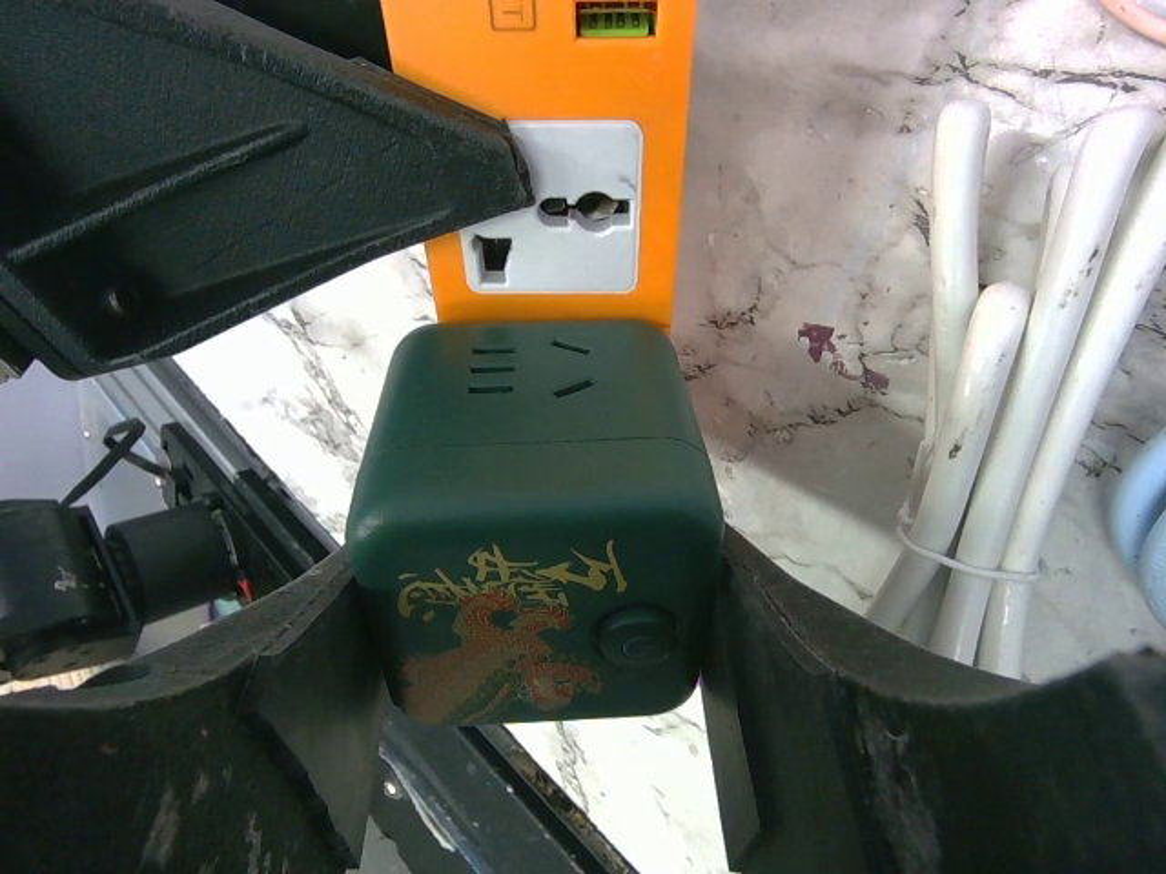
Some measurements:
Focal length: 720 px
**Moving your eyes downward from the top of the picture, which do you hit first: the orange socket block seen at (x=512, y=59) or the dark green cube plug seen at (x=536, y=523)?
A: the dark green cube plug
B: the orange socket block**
B

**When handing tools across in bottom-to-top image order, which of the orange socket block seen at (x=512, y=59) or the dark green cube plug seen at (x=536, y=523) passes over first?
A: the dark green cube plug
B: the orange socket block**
A

